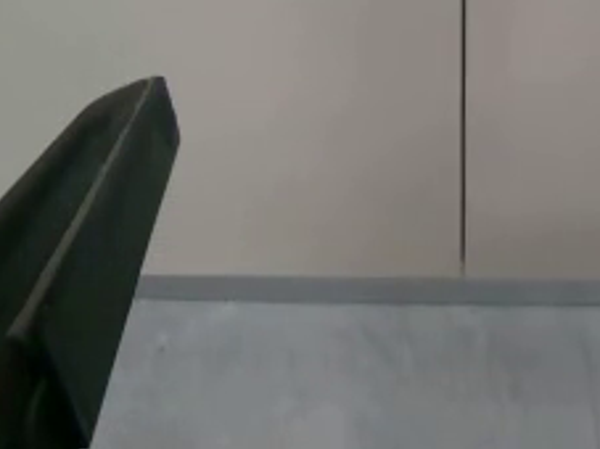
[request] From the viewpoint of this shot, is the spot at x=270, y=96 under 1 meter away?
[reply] Yes.
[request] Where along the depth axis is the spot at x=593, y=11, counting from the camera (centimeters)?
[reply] Roughly 52.2 centimeters.
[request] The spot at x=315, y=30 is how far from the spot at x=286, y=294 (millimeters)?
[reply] Roughly 371 millimeters.
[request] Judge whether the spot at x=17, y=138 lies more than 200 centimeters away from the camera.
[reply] No.
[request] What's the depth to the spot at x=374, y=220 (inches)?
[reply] Roughly 28.1 inches.
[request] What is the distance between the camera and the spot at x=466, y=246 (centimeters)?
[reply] Roughly 72.4 centimeters.
